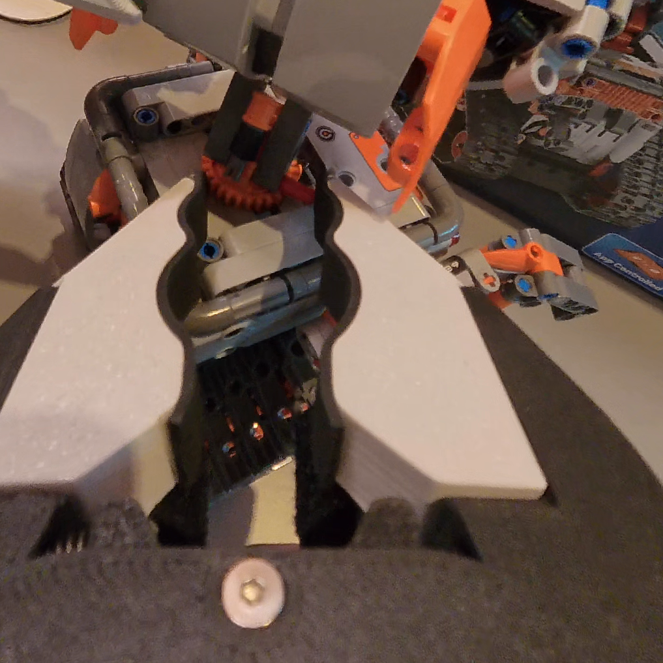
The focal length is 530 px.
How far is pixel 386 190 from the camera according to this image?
6.04 inches

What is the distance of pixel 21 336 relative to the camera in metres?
0.078

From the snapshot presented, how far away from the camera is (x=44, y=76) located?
259 mm

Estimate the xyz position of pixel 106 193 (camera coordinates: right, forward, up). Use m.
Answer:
(-0.071, 0.152, 0.045)

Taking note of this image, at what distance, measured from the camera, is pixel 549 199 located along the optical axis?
299 mm

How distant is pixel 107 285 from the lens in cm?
8.8

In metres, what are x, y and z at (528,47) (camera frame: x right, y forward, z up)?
(0.040, 0.105, 0.059)

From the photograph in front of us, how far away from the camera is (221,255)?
13.6cm

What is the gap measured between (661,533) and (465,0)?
87 millimetres

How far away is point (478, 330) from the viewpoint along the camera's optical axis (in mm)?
90

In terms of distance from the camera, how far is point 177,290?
0.321 feet

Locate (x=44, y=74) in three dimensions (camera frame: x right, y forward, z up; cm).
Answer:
(-16.6, 25.9, 14.9)

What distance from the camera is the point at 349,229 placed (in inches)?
4.25
